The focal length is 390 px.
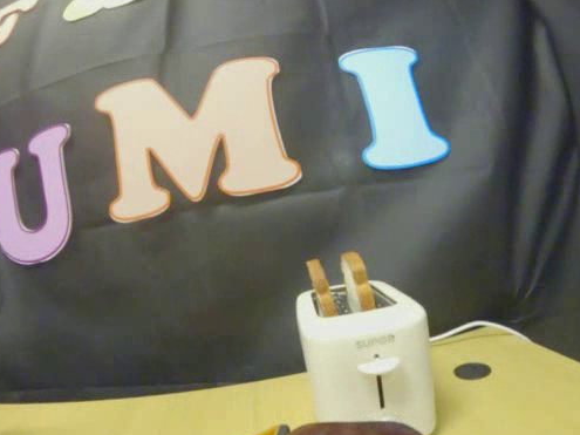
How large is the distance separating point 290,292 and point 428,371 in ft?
1.24

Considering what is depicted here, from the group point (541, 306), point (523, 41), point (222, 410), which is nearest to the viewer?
point (222, 410)

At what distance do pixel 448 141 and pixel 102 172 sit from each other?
67.8 cm

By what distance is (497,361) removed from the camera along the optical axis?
18.78 inches

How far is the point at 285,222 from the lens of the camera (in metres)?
0.67

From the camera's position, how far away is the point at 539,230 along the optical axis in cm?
66.1

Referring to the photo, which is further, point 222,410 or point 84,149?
point 84,149

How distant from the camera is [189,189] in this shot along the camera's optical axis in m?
0.68

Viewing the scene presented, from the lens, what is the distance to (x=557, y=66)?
2.355ft

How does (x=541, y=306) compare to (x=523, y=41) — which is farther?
(x=523, y=41)

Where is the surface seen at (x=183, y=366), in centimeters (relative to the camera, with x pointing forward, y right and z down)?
(65.2, -21.2, 31.7)

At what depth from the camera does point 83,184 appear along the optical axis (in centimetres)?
67.5

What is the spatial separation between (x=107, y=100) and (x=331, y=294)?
0.64 metres

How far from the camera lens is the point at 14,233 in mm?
666

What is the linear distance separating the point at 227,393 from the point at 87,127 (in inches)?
25.44

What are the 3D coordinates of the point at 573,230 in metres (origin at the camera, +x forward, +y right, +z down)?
(0.671, 0.632, 0.003)

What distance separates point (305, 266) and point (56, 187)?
54.6 cm

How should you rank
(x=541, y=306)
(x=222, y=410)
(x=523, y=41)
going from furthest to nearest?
(x=523, y=41) → (x=541, y=306) → (x=222, y=410)

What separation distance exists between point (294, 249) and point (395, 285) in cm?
19.6

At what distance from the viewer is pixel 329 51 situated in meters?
0.72

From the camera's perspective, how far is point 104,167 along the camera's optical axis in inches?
26.68

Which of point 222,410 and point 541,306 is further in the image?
point 541,306

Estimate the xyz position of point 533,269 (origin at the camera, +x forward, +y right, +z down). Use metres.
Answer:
(0.651, 0.501, 0.102)
